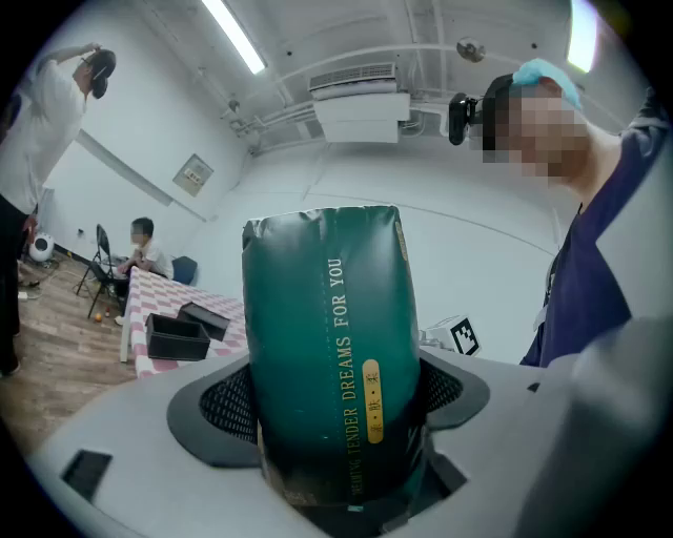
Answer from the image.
(1) The point at (457,280) and the packet @ (330,357): distance? Use m.
Solution: 1.027
(2) What depth would a depth sensor at the camera report for the point at (358,151)? Use m.
Solution: 1.288
(3) Which one is closer to the lens, the point at (329,162) or the point at (285,346), in this image?
Solution: point at (285,346)
(4) Tell me how far into the scene the packet @ (330,357) sits, measured from the camera. Use m.
Solution: 0.072
(5) In terms of distance from the camera, by what margin does the point at (427,289) exceed the point at (291,239)? Use m.
Solution: 0.766
(6) Quick one: depth of the point at (403,350)? Use m.
Solution: 0.072
